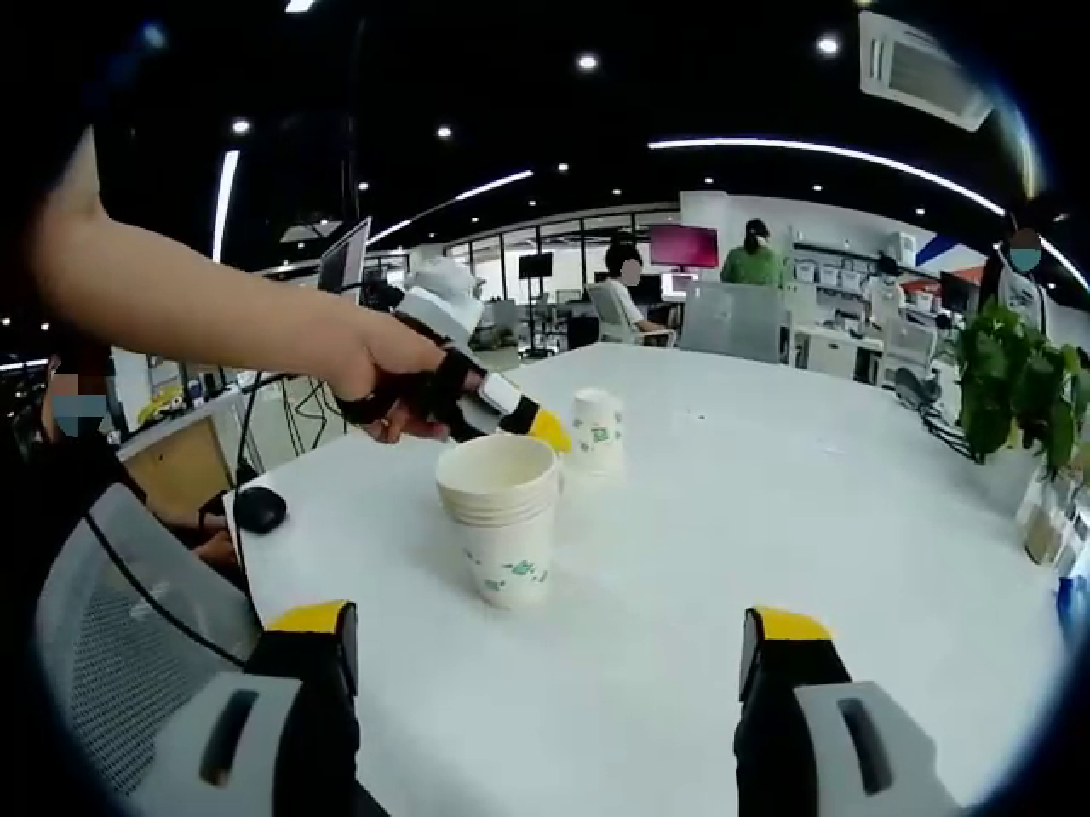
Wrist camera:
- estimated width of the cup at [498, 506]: 5.6 centimetres
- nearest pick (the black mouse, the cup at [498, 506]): the cup
